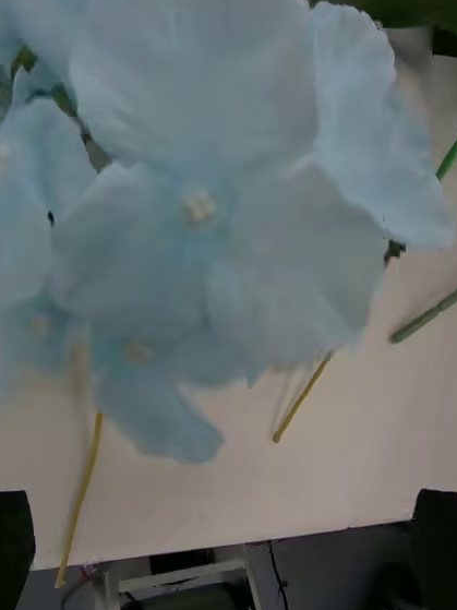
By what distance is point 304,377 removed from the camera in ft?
0.80

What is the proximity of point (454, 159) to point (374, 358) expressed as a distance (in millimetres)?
120

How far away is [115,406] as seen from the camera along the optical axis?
19.7 cm

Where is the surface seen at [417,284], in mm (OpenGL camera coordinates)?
(110, 12, -251)

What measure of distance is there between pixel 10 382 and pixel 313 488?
20.0 centimetres

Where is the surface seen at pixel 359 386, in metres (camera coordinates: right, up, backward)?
(0.080, -0.050, -0.263)

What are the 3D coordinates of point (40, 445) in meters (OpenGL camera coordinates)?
(-0.085, -0.064, -0.194)

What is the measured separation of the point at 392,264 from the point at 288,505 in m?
0.17

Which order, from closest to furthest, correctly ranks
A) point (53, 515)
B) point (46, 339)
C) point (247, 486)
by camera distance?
1. point (46, 339)
2. point (53, 515)
3. point (247, 486)

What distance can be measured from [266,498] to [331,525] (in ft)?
0.24

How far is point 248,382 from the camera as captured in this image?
21.4 cm

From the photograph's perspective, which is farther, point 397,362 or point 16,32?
point 397,362

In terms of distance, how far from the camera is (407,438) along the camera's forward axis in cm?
30.3

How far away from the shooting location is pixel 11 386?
0.18m

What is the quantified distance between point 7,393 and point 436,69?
247 millimetres

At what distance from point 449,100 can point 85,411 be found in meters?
0.23

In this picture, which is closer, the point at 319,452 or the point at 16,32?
the point at 16,32

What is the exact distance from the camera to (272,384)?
9.24 inches

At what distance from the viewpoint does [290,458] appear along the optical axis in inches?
10.37

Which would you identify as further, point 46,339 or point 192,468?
point 192,468

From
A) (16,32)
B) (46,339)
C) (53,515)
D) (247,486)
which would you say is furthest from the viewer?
(247,486)

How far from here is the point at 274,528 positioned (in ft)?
0.93

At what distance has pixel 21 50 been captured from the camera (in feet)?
0.46
